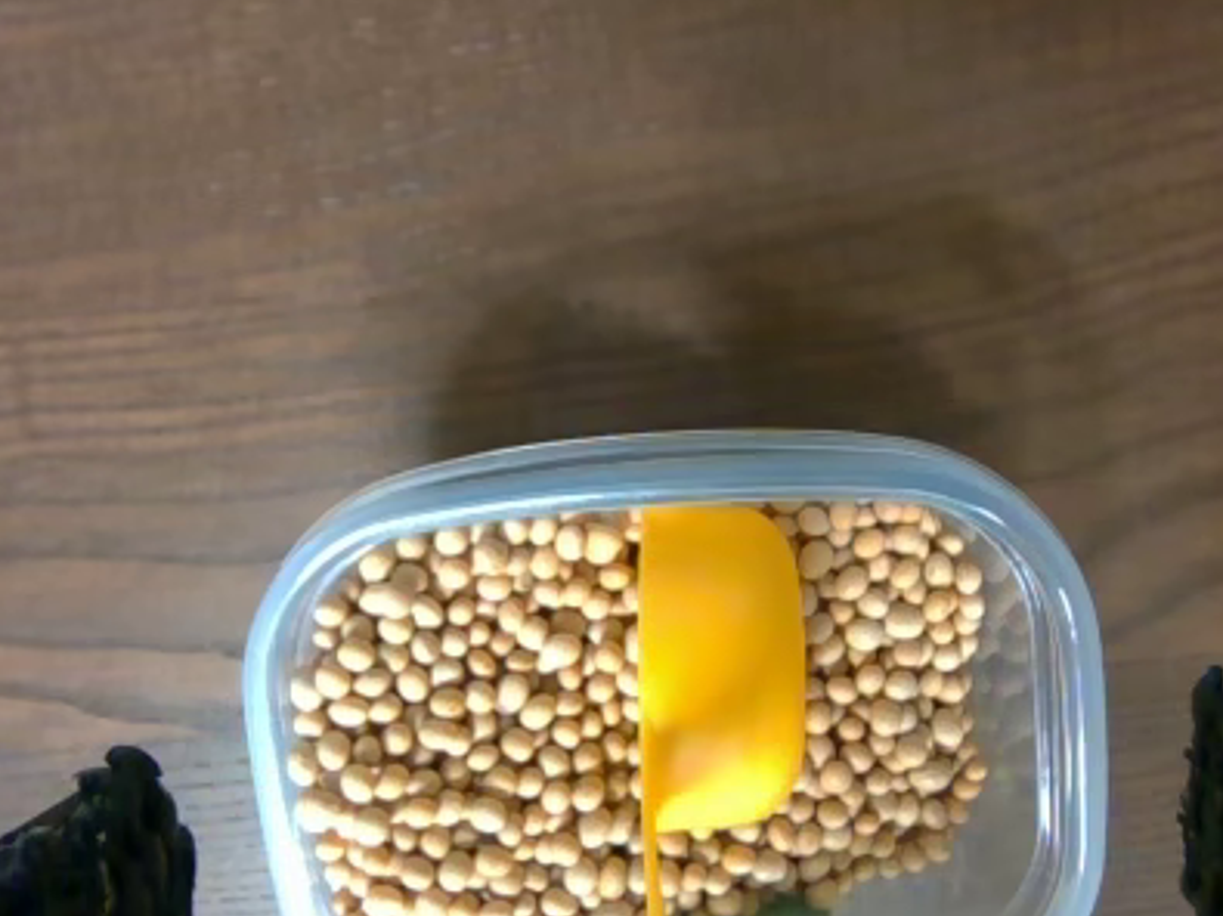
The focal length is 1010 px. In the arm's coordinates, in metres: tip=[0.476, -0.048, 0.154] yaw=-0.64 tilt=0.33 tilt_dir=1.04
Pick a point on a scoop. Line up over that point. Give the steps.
Scoop: pixel (722, 688)
Going straight down, the gripper lands at: (668, 580)
Gap right in the image ≈ 0.011 m
Gap up in the image ≈ -0.021 m
Image right, in the arm's axes = (cos(yaw), sin(yaw)) = (cos(-0.64), sin(-0.64)) = (0.802, -0.597)
Image up, in the arm's axes = (-sin(yaw), cos(yaw)) = (0.597, 0.802)
Move = gap right · image right + gap up · image up = 0.011 · (0.802, -0.597) + (-0.021) · (0.597, 0.802) = (-0.004, -0.023) m
New position = tip + move = (0.476, -0.048) + (-0.004, -0.023) = (0.472, -0.071) m
Length of the move = √((-0.004)² + (-0.023)²) = 0.023 m
Already lined up (within 0.02 m)? 0.023 ≥ 0.02, so no
